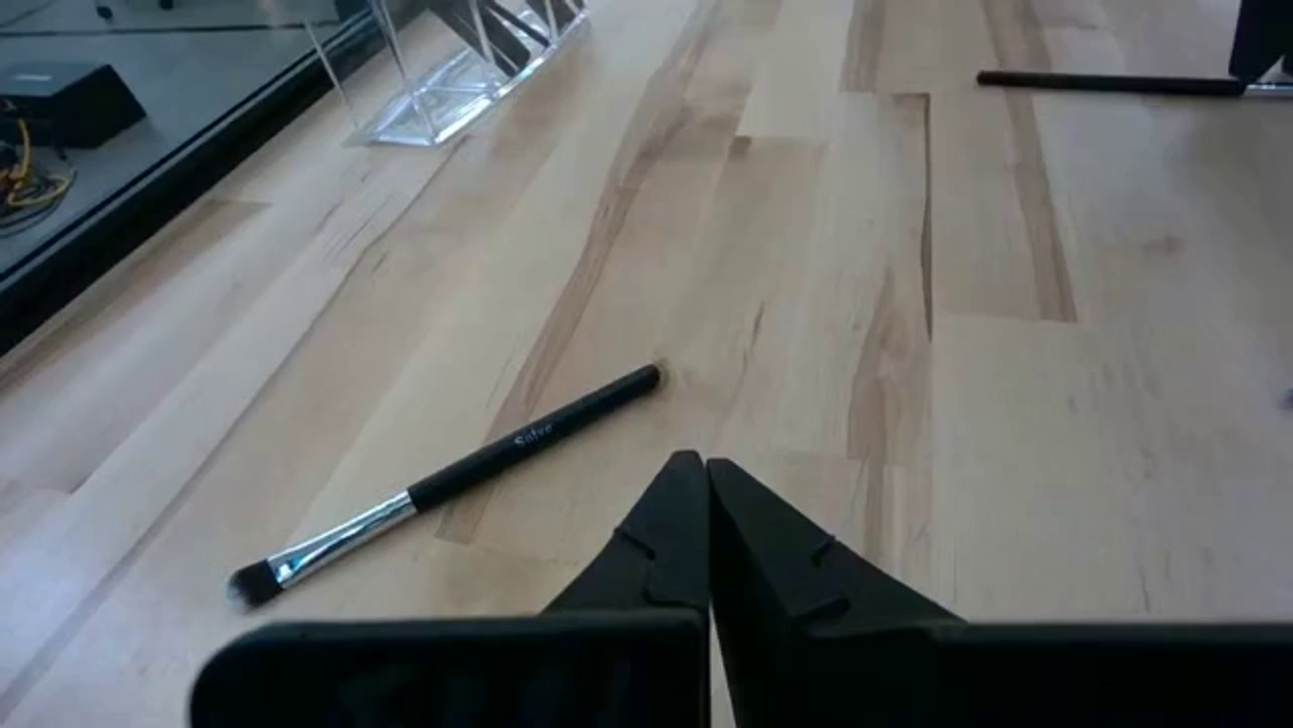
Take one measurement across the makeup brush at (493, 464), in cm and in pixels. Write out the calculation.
Actual size ≈ 13.4 cm
Endpoints: (231, 596), (660, 381)
Size in the image = √((660 − 231)² + (596 − 381)²) = 480 px
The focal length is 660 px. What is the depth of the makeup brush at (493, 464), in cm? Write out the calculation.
Depth = focal length × actual size ÷ size in the image = 660 × 13.4 ÷ 480 = 18.4 cm
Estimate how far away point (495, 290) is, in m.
0.26
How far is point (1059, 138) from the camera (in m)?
0.28
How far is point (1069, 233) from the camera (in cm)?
23.4
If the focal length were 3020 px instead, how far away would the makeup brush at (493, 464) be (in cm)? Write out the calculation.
Depth = focal length × actual size ÷ size in the image = 3020 × 13.4 ÷ 480 = 84.3 cm
